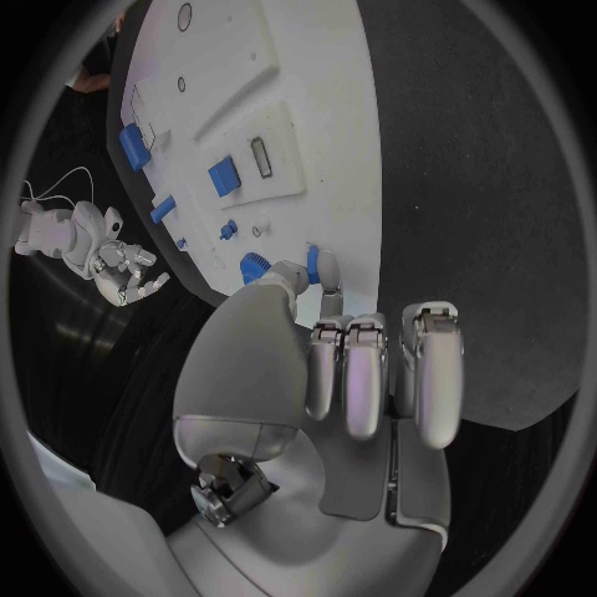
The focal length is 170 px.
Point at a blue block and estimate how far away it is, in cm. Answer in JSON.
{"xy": [224, 174], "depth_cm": 10.7}
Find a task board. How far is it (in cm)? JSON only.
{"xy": [287, 158], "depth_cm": 9.2}
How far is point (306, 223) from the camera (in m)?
0.129
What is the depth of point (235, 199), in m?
0.136
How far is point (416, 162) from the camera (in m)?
0.067
